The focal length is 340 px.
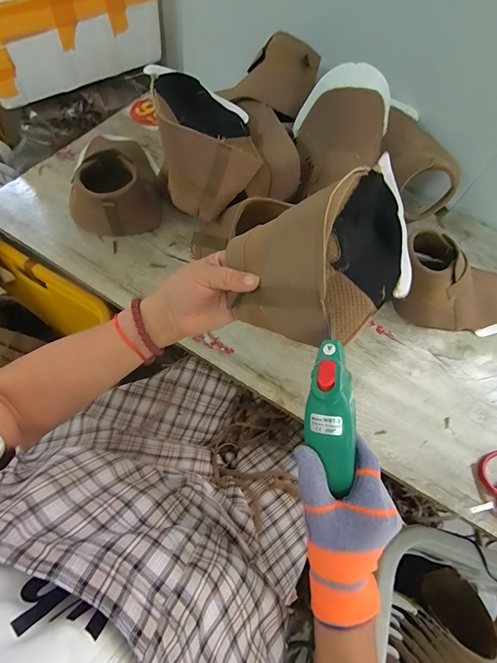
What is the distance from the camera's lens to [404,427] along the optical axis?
51.7 cm

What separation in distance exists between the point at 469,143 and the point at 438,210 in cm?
20.5

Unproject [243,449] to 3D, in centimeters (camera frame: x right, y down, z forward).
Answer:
(-0.8, 19.5, 55.6)

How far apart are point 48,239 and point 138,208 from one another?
0.590 feet

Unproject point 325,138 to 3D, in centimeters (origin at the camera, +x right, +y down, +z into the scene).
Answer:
(13.4, -33.6, 58.3)

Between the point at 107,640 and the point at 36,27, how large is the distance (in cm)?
93.1

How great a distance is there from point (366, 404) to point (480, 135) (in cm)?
59.0

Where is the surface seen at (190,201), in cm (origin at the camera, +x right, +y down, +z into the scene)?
(-8.5, -19.0, 49.3)

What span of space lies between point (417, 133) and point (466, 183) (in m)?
0.17

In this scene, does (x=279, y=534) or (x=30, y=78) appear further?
(x=30, y=78)

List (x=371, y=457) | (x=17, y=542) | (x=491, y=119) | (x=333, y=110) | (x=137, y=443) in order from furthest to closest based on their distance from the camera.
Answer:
(x=491, y=119) > (x=333, y=110) > (x=137, y=443) > (x=371, y=457) > (x=17, y=542)

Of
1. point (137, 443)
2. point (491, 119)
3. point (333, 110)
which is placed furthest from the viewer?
point (491, 119)

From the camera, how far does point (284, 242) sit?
0.30m

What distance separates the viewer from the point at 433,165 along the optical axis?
57.7cm

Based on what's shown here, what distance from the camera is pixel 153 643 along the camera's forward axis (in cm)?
18.6

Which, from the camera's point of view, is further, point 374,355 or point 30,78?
point 30,78

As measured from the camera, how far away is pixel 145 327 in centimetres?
35.0

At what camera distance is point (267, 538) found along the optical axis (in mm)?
461

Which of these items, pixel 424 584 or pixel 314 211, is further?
pixel 424 584

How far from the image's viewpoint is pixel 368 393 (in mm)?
532

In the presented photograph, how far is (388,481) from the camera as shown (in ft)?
3.03

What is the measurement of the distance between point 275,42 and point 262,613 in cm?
80.1

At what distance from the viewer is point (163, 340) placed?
361mm
